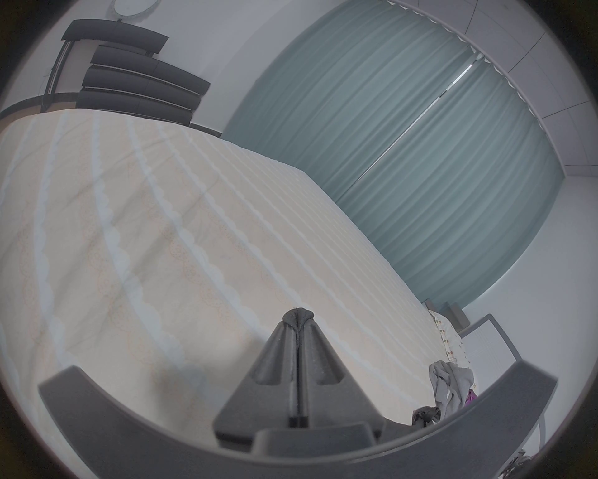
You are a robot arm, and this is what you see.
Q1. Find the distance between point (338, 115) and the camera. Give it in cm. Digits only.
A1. 119.9

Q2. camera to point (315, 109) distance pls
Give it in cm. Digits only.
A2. 125.7

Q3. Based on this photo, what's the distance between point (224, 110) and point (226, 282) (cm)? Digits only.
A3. 218.1

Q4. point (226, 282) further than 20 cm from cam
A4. no

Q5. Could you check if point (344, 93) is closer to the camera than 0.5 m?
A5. no

